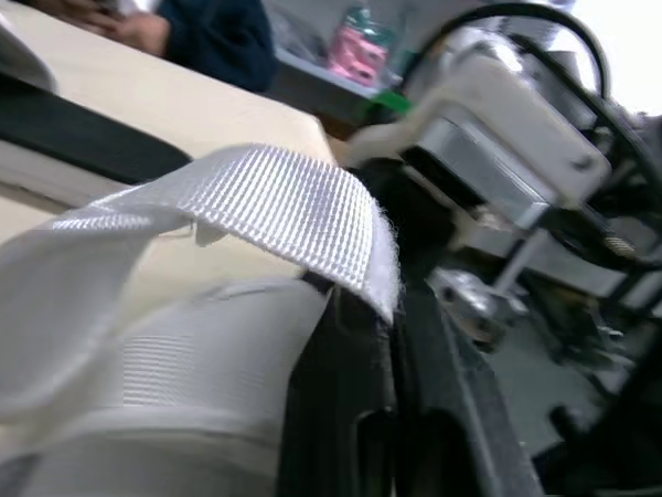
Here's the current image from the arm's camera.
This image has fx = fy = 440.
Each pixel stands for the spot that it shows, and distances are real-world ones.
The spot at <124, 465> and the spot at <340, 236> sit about 2.6 inches from each other.
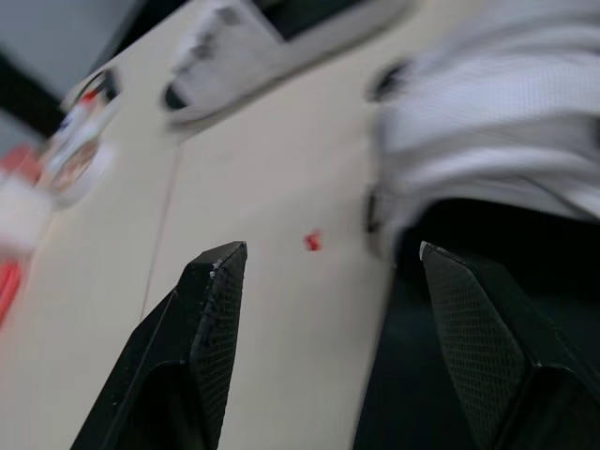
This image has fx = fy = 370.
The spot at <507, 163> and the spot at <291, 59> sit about 9.5 inches from each other.
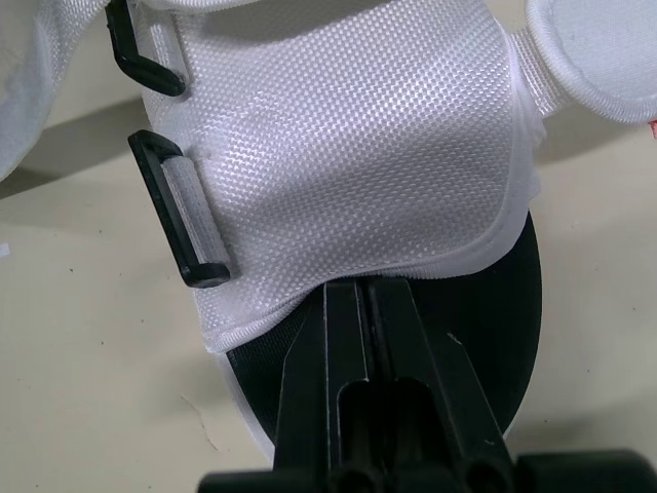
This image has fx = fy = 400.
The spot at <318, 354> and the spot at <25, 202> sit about 5.3 inches from each other.
